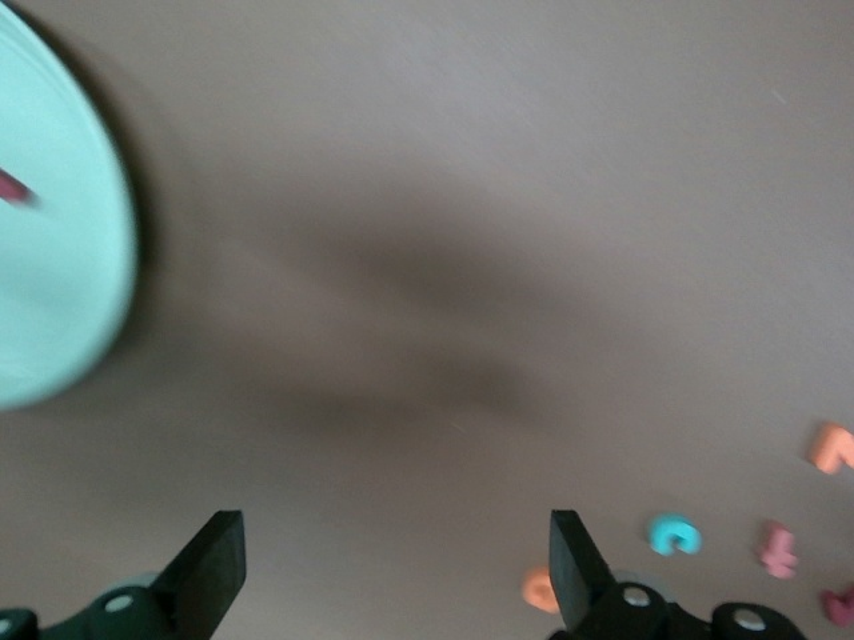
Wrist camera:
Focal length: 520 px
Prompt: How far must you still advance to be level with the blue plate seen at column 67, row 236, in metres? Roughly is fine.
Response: 0.09

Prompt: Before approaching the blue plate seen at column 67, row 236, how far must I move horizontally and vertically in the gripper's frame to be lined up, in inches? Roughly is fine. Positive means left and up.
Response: 6, 4

